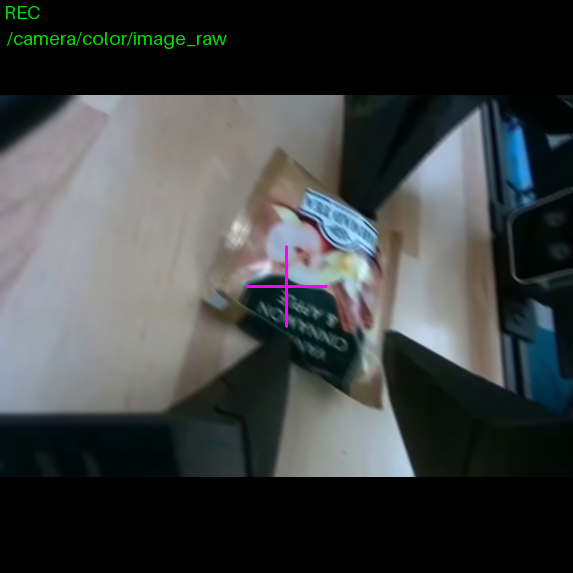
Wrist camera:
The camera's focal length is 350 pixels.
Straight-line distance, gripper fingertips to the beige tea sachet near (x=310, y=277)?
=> About 2.5 centimeters
